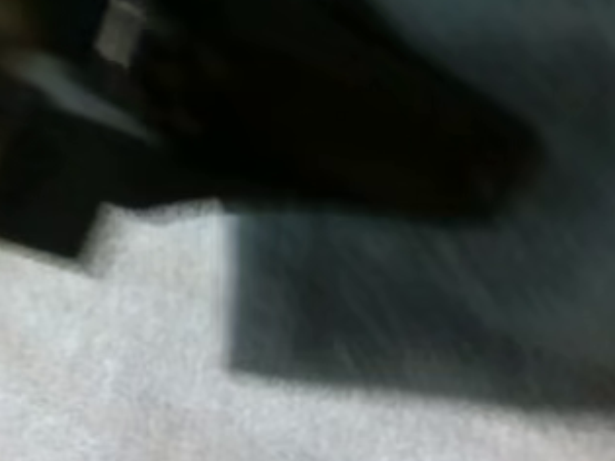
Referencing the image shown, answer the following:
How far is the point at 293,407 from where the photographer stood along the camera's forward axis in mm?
348

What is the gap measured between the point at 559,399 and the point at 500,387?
0.053ft

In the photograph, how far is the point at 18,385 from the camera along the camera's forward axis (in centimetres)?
41.4

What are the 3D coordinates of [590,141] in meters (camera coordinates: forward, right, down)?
(0.293, 0.070, -0.022)

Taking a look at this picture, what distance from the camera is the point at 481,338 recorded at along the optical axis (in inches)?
12.33

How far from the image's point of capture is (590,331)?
29.6 cm

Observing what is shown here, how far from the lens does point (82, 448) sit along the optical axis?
0.396 m

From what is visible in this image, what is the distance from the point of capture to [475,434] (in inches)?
12.39

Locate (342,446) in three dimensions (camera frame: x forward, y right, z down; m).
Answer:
(0.338, 0.010, 0.061)

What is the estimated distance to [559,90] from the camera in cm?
29.9

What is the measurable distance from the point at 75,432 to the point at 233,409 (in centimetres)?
6.7

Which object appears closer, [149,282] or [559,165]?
[559,165]

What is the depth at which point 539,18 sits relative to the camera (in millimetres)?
302

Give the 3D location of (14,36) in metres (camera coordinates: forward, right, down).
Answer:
(0.188, -0.046, -0.030)

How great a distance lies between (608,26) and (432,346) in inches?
3.79

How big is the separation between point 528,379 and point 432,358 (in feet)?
0.093

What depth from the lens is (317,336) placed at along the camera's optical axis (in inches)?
13.50

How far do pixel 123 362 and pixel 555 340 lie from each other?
0.150m

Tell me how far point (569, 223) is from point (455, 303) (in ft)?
0.128
